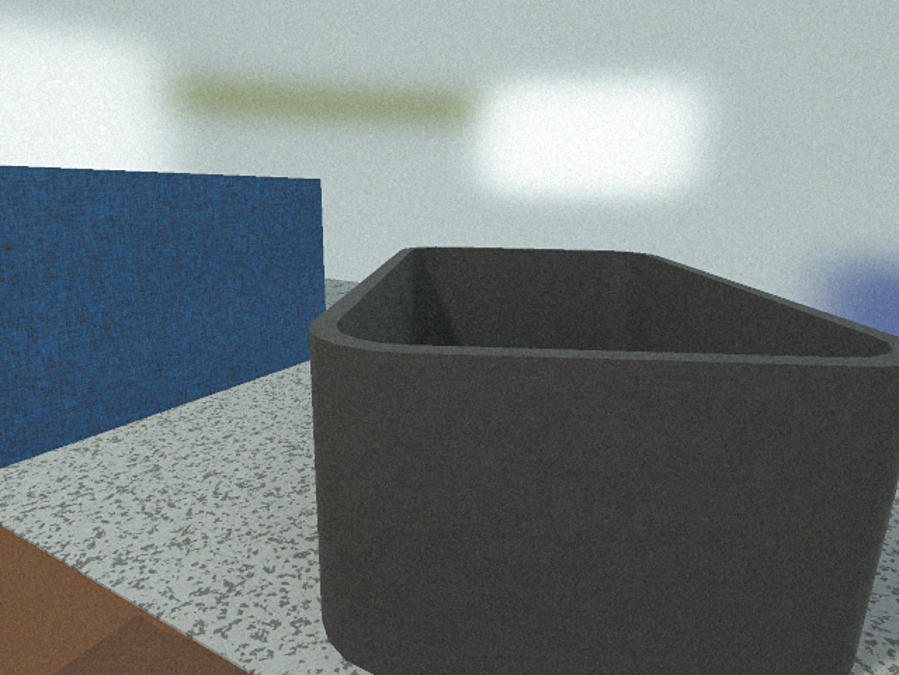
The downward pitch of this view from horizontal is 15 degrees.
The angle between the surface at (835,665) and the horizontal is 90 degrees.
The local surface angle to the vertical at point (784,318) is 0 degrees.
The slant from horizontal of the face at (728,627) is 90 degrees.
